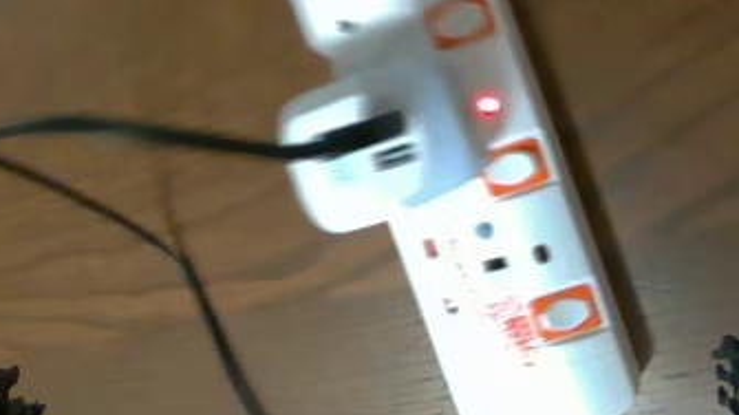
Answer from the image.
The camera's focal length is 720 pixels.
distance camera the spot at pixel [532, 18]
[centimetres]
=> 25.6 centimetres
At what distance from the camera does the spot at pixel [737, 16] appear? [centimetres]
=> 22.7 centimetres
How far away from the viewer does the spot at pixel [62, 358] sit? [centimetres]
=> 43.6 centimetres
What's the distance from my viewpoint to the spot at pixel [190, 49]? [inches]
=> 13.0 inches
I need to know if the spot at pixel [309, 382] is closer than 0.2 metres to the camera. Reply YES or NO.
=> NO
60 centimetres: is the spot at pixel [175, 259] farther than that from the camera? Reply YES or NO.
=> NO
